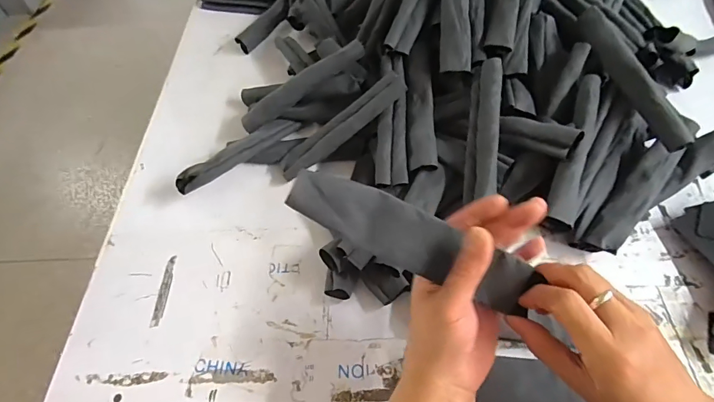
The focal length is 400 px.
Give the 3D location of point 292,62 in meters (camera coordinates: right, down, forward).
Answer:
(-0.097, -0.210, 0.608)

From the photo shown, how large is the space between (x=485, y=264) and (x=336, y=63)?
348mm

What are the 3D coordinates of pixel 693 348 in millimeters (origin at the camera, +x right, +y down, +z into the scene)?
(325, 142, 389)

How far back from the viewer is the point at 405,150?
46.4 centimetres

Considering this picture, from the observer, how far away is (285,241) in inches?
18.65

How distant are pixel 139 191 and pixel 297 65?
0.284 meters

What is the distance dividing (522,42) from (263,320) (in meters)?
0.429

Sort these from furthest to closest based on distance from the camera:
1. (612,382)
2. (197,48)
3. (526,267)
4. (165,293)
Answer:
(197,48) > (165,293) > (526,267) > (612,382)

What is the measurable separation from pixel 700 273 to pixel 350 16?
0.544 m

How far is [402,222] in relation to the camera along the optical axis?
29.2cm

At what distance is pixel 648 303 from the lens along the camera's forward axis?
1.363ft

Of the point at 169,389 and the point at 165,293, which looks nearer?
the point at 169,389

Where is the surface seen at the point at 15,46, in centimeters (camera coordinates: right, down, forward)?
(-175.0, -79.3, 206.3)

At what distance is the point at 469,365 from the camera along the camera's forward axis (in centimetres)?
28.6

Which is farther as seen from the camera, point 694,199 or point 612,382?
point 694,199

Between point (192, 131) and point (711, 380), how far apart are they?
66.0 cm

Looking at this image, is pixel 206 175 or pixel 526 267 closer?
pixel 526 267

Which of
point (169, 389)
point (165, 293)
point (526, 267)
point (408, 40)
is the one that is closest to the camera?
point (526, 267)

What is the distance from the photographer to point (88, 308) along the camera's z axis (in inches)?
17.27

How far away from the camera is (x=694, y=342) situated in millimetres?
391

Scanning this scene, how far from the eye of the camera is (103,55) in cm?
214.2

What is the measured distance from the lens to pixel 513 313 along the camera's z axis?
30.0 centimetres

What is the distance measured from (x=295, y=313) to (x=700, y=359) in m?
0.396
